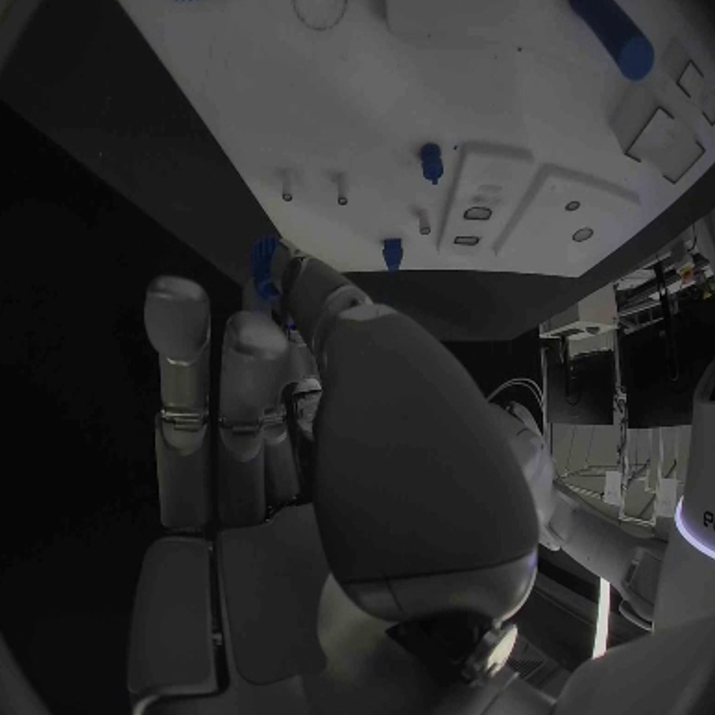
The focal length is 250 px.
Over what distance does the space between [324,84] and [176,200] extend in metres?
0.162

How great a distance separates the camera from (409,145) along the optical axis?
138 mm

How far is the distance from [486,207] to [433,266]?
0.120m

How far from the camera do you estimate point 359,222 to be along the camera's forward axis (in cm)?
21.9

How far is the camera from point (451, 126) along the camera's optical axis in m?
0.121

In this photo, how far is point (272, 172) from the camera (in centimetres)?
15.8

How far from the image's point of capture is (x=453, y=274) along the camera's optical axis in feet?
1.020

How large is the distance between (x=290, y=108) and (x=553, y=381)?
2.214 metres

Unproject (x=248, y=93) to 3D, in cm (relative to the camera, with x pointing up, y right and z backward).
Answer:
(11.8, -5.9, -9.9)

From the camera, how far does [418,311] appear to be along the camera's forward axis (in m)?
0.457

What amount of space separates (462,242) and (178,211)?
28.1 cm

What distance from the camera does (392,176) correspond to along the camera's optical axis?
0.165 metres

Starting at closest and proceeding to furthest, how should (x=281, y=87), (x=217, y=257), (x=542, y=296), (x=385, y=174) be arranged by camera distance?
1. (x=281, y=87)
2. (x=385, y=174)
3. (x=217, y=257)
4. (x=542, y=296)

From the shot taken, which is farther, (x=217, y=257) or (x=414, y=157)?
(x=217, y=257)

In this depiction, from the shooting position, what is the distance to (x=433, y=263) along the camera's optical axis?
28.5 cm

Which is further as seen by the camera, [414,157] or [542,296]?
[542,296]

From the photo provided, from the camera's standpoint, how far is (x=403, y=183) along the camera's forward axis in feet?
0.565

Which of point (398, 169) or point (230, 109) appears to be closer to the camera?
point (230, 109)

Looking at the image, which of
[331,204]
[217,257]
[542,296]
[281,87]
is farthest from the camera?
[542,296]

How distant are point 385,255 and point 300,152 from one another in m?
0.122

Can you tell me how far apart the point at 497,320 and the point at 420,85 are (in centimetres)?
47.7

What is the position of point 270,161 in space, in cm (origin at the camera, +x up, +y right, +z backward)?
(11.1, -6.0, -14.8)

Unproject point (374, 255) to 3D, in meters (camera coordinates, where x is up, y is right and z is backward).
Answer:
(0.094, 0.020, -0.277)
